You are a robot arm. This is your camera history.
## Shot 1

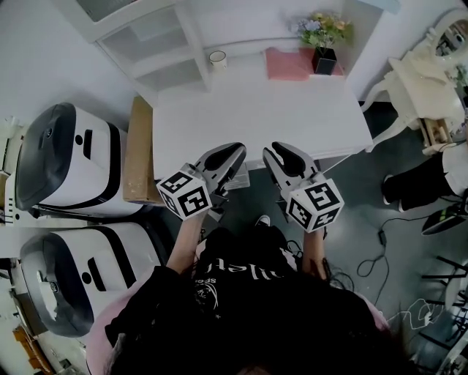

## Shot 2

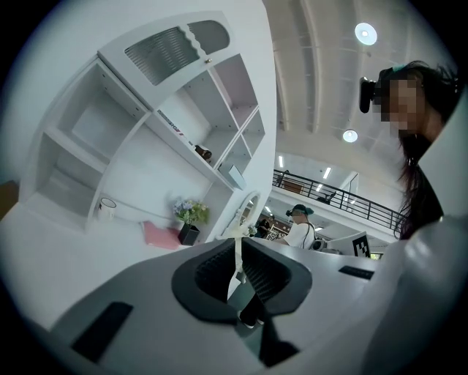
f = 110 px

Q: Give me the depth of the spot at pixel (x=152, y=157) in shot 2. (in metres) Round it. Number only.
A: 0.5
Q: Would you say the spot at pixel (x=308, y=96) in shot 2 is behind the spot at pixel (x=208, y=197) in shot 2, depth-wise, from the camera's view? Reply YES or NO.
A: YES.
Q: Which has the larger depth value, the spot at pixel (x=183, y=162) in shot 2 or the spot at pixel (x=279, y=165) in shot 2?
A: spot at pixel (x=279, y=165) in shot 2
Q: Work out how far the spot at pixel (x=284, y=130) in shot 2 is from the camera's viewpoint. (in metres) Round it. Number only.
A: 5.4
